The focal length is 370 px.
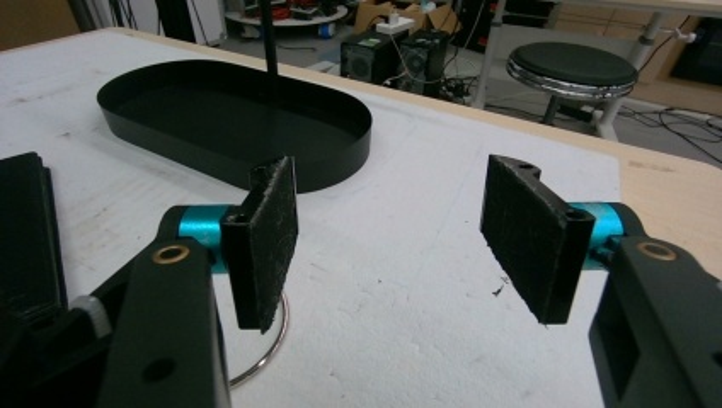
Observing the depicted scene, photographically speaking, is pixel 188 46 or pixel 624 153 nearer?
pixel 624 153

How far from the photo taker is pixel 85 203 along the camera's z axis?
0.284 meters

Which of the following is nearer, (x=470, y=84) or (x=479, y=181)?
(x=479, y=181)

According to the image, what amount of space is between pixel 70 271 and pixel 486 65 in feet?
5.815

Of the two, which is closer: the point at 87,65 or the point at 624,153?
the point at 624,153

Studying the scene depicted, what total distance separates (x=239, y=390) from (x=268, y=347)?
0.082 feet

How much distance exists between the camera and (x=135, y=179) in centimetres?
30.9

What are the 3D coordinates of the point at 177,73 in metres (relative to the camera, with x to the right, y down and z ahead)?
(-0.223, -0.158, 0.450)

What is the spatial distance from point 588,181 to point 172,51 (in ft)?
1.937

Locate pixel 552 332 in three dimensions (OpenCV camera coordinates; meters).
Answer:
(0.109, 0.074, 0.210)

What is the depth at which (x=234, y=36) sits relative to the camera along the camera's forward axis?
2712 mm

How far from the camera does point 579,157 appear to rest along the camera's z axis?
14.28 inches

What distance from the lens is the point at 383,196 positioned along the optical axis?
30.3cm

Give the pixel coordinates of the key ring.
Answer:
(264,357)

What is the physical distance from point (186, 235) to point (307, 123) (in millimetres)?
324

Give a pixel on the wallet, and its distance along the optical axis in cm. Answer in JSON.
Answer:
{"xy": [24, 238], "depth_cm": 23.2}

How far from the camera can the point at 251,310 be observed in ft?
0.267

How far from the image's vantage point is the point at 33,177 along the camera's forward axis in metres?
0.280

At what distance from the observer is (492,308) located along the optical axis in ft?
0.727

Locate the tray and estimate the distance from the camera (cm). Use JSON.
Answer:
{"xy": [230, 119], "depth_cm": 39.4}
